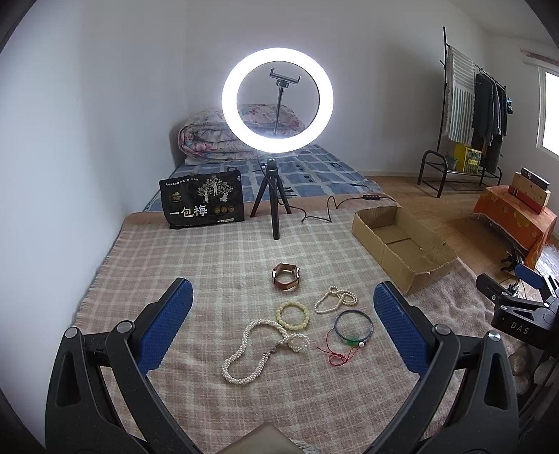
Q1. Depth reading at the spot at (361, 112)? Reply in plain English.
A1. It's roughly 164.7 centimeters from the lens.

Q2. How far is the spot at (243, 36) from me, looking through this camera? Reply in plain English.
A2. The spot at (243, 36) sits about 117.4 centimeters away.

Q3. What's the distance between the spot at (280, 406) and the spot at (270, 152)? Reply in plain English.
A3. My estimate is 51.2 centimeters.

Q4. Please tell me the depth of the spot at (389, 383) as seen from the camera. Reply in plain English.
A4. I'd say 23.8 centimeters.

